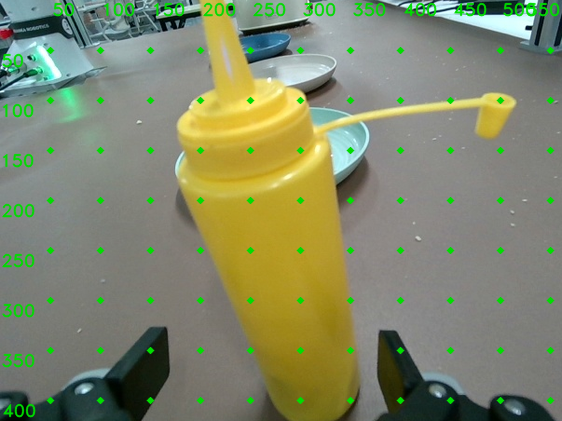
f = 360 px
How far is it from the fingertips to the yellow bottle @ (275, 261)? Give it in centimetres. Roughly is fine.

About 7 cm.

